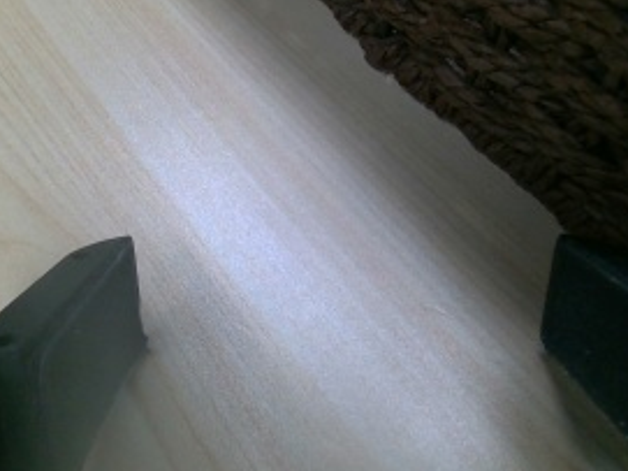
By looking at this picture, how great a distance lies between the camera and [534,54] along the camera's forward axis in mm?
95

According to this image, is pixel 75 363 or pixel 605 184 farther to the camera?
pixel 605 184

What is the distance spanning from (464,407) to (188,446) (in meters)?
0.052

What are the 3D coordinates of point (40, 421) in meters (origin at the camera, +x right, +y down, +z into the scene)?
(-0.034, 0.023, 0.060)

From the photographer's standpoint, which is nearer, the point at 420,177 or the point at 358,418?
the point at 358,418

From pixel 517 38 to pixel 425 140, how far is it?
34 millimetres

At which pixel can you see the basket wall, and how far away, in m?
(619,84), 0.085 m

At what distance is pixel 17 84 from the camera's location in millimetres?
133

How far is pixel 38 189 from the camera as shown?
0.385 feet

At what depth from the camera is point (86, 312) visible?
71 millimetres

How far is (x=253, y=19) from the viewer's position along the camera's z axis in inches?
5.71

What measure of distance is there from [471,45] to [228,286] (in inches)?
2.82

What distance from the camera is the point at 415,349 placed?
10.1 centimetres

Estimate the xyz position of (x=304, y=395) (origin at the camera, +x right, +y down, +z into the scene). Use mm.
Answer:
(-2, 31, 96)

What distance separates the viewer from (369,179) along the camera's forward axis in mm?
119

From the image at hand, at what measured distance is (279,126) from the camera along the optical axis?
0.415 ft

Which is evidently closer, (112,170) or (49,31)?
(112,170)

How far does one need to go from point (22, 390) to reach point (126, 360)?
0.120 feet
